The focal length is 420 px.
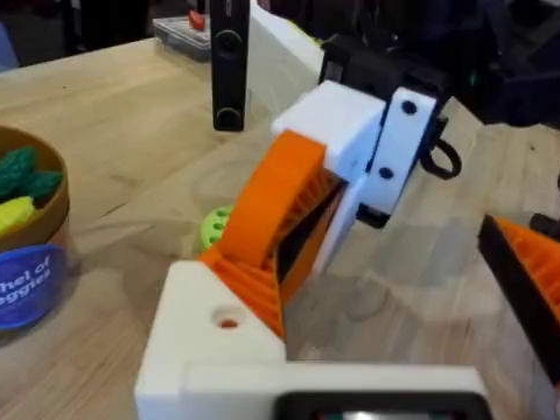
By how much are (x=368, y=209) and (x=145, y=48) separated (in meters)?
0.650

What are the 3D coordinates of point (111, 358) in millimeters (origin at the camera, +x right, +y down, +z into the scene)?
(-116, 102, 292)

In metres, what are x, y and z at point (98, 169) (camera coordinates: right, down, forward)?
(-0.194, -0.043, 0.457)

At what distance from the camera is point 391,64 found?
198 mm

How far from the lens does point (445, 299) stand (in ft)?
1.318

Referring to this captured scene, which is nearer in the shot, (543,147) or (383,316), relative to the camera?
(383,316)

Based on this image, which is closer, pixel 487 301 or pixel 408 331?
pixel 408 331

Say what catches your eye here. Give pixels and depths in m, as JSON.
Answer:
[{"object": "white mount", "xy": [200, 351], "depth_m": 0.097}]

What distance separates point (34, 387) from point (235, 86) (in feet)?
0.807

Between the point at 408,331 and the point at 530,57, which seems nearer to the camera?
the point at 530,57

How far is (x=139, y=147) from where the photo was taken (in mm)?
505

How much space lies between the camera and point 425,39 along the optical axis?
0.777 ft

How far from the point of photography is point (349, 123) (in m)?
0.174

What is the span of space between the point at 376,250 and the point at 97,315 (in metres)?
0.269

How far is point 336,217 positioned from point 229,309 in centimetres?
11.1

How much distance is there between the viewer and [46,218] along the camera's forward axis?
25.6cm

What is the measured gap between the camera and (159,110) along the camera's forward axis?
58.7cm

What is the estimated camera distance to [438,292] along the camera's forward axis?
408 millimetres
